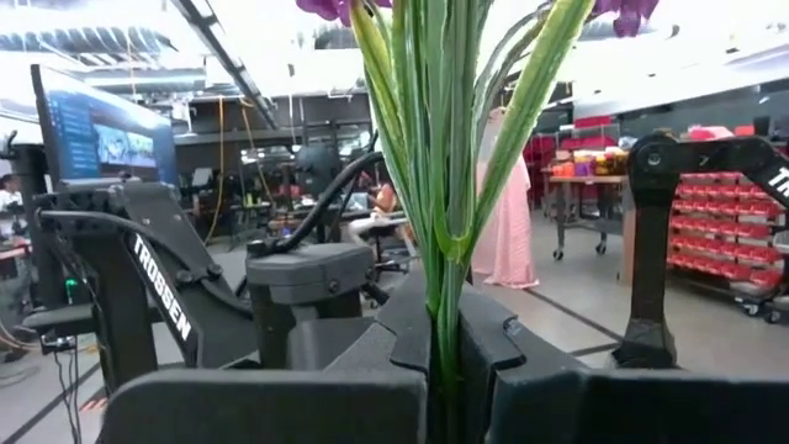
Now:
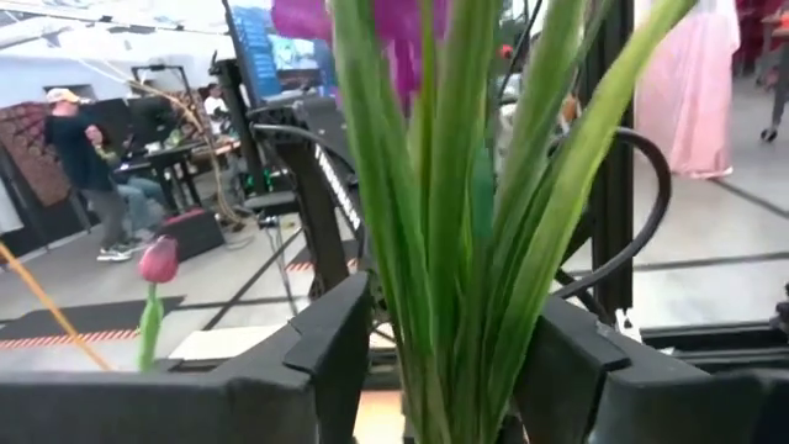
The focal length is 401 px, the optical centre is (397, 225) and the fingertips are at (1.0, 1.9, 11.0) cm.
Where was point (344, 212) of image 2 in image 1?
[171, 321]
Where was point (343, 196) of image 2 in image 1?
[169, 298]
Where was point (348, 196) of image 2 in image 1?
[176, 298]
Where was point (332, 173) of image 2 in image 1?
[156, 270]
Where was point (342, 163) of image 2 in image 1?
[171, 258]
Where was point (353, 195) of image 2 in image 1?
[183, 296]
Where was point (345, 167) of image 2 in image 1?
[176, 262]
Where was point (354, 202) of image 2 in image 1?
[184, 305]
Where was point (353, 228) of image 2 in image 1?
[181, 340]
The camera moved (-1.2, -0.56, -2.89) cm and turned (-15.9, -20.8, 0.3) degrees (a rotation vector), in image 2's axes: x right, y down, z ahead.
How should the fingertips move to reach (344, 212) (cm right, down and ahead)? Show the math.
In image 1: (171, 321)
Lens distortion: too large to triangulate
Depth ≈ 34.8 cm
Right of the camera = (x - centre x) * depth / focal length = (344 - 397) * 34.8 / 401 = -4.6 cm
Down from the camera = (y - centre y) * depth / focal length = (212 - 225) * 34.8 / 401 = -1.1 cm
Offset = (right, down, depth) - fingertips = (-4.6, -1.1, 34.8) - (1.0, 1.9, 11.0) = (-5.6, -3.0, 23.8) cm
Between the fingers? no
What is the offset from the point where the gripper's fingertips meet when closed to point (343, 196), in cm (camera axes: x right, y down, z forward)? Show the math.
In image 1: (169, 298)
Lens distortion: too large to triangulate
Depth ≈ 34.7 cm
Right of the camera = (x - centre x) * depth / focal length = (343 - 397) * 34.7 / 401 = -4.7 cm
Down from the camera = (y - centre y) * depth / focal length = (196 - 225) * 34.7 / 401 = -2.5 cm
Offset = (right, down, depth) - fingertips = (-4.7, -2.5, 34.7) - (1.0, 1.9, 11.0) = (-5.7, -4.4, 23.7) cm
Between the fingers? no
